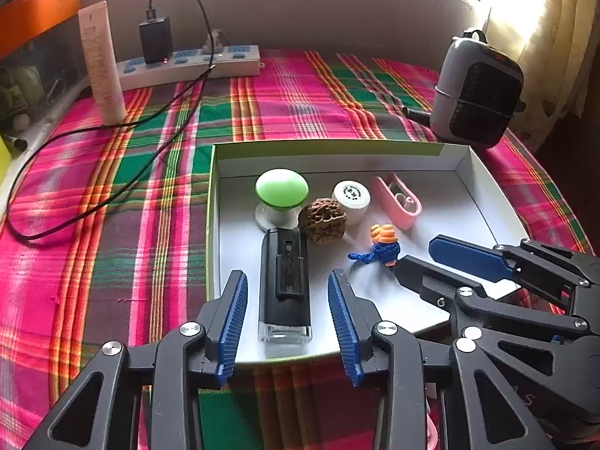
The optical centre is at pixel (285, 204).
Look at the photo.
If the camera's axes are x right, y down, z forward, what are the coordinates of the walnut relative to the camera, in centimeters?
2.1, 0.7, 16.2
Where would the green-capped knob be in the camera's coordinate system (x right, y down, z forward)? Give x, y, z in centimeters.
-0.4, -1.2, 16.6
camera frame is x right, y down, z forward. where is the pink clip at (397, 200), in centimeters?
8.1, -0.6, 18.6
